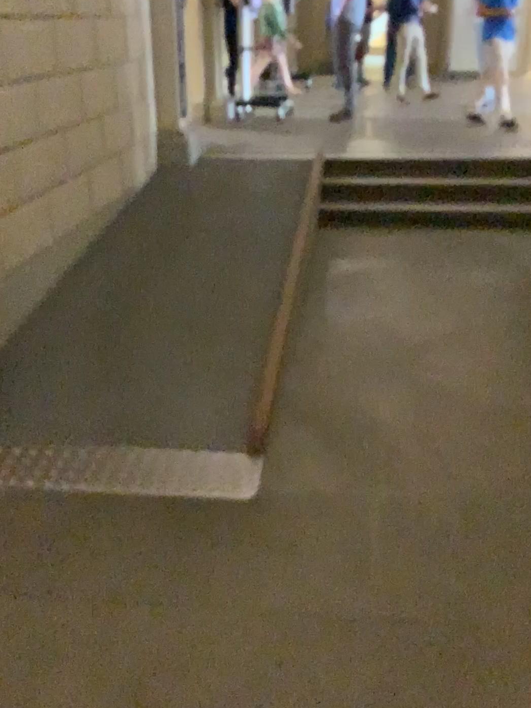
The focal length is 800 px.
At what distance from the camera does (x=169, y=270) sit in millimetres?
4339

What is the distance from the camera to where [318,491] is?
267 centimetres

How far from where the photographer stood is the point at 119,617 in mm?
2124

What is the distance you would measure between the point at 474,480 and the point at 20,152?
2541mm

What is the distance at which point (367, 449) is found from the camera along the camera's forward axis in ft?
9.58

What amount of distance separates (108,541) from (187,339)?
4.47 ft

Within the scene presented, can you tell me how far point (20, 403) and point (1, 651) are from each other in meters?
1.30

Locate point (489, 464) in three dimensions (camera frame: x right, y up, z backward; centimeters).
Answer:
(79, -39, -283)

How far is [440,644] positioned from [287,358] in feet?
5.90

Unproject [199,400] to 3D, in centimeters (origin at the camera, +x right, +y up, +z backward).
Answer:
(-26, -18, -317)

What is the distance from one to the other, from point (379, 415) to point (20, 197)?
200 centimetres

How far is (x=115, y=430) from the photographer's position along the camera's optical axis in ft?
9.80

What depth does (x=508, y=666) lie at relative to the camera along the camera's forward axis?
6.44 ft

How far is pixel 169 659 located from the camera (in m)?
1.99

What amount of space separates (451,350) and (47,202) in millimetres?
2185

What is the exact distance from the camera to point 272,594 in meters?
2.20

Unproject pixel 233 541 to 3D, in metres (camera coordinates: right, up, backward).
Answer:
(-0.10, -0.57, -2.43)

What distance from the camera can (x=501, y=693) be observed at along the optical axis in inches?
74.3
